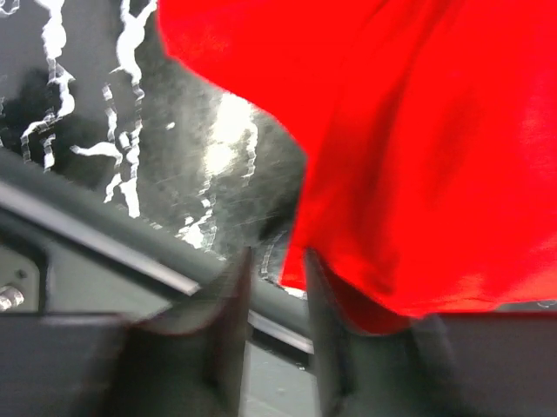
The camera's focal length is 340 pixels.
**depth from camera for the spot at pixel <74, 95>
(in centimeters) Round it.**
14

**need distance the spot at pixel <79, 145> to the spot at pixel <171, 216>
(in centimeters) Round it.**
5

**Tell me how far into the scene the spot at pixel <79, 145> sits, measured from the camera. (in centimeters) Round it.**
16

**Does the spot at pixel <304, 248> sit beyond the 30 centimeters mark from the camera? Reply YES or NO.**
NO.

